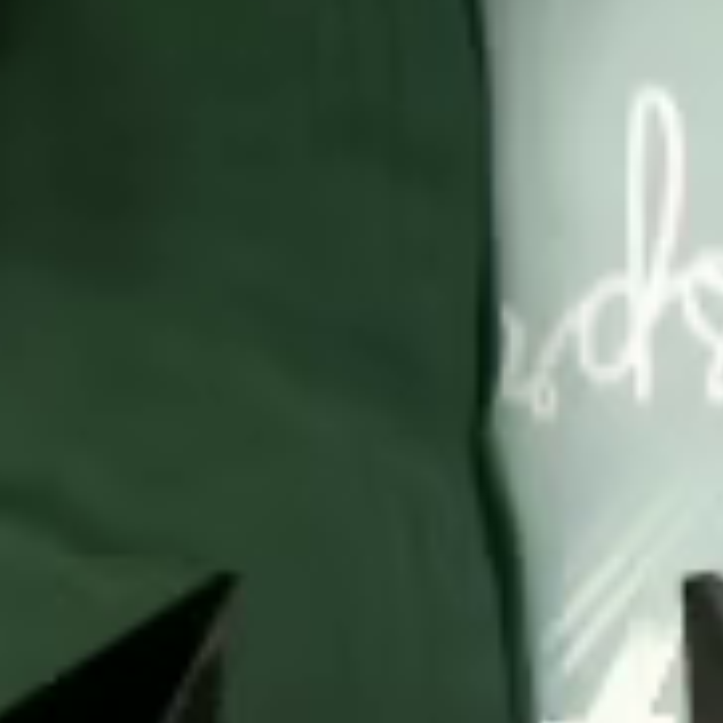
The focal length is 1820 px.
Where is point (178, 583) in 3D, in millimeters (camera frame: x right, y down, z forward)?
(-34, 42, 345)

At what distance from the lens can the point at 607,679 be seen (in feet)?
1.00

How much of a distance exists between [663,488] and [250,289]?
76 millimetres

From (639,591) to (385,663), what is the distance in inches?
2.18

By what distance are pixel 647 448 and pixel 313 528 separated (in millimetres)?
69

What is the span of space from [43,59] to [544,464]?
107 mm

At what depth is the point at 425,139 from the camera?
275 millimetres

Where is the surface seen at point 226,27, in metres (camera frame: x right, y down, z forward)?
(-0.021, -0.052, 0.284)

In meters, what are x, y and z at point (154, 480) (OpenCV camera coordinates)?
(-0.038, 0.022, 0.335)

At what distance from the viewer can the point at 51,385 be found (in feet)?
1.11

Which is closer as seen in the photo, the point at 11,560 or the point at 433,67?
the point at 433,67

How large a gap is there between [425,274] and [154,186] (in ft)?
0.17

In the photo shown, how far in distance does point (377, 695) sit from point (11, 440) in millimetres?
85

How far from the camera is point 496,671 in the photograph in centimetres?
31.4

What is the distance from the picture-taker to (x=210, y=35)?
0.29 m

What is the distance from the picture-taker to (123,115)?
301 millimetres

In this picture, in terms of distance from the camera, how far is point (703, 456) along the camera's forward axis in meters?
0.28

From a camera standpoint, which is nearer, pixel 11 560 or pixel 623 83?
pixel 623 83

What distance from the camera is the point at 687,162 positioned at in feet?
0.83

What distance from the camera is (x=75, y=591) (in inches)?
14.30
